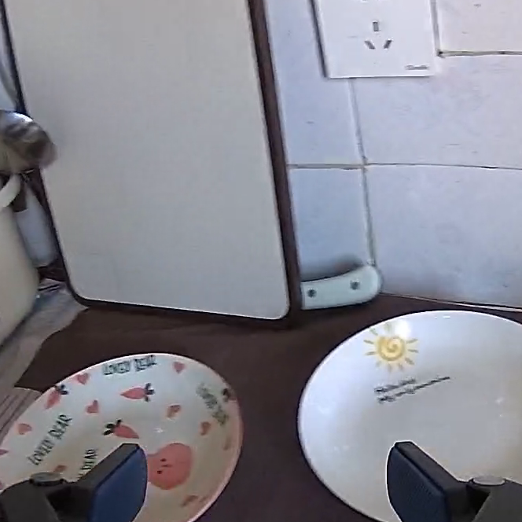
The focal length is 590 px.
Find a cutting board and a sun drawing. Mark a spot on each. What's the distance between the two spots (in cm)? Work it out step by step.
Cutting board: pixel (136, 29), depth ≈ 43.7 cm
Sun drawing: pixel (393, 351), depth ≈ 44.1 cm
Gap in the image plane ≈ 33.5 cm
Depth gap = 44.1 − 43.7 = 0.4 cm
Total distance = √(gap in the image plane² + depth gap²) = √(33.5² + 0.4²) = 33.5 cm
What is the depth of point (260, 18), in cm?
39.6
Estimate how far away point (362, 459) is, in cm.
38.1
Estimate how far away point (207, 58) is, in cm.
42.7
